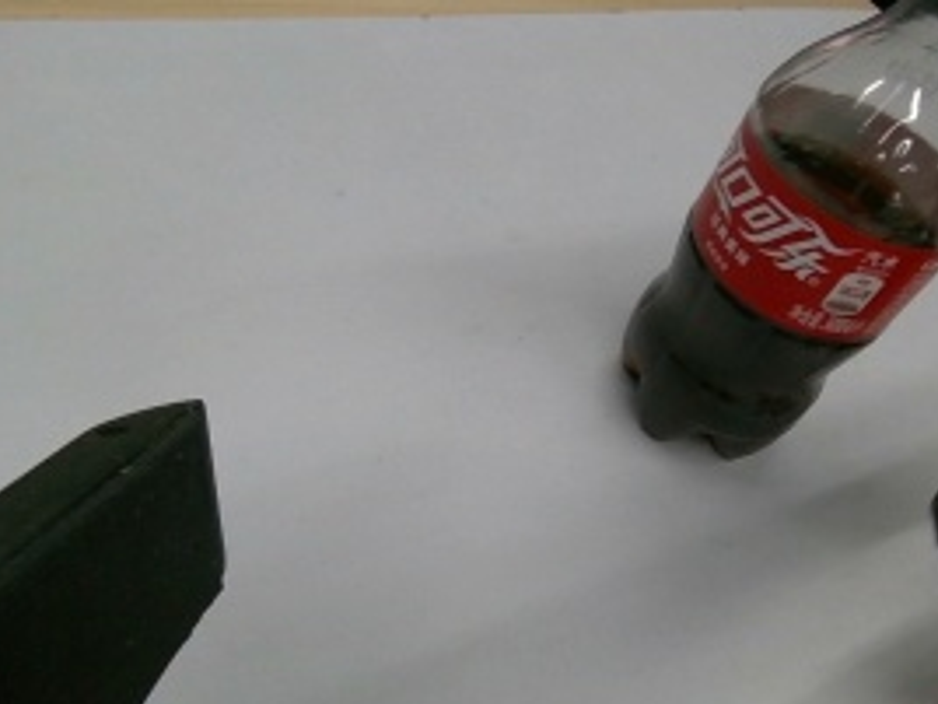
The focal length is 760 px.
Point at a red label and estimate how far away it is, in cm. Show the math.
Position in the image: (817, 274)
Edges: (709, 187), (898, 308)
Size in the image = √((898 - 709)² + (308 - 187)²) = 224 px
Actual size ≈ 5.6 cm
Distance = focal length · actual size / size in the image = 760 · 5.6 / 224 = 19.0 cm
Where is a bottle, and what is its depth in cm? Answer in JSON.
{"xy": [855, 183], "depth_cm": 16.8}
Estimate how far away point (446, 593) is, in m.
0.198
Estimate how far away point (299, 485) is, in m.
0.204
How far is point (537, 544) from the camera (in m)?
0.214
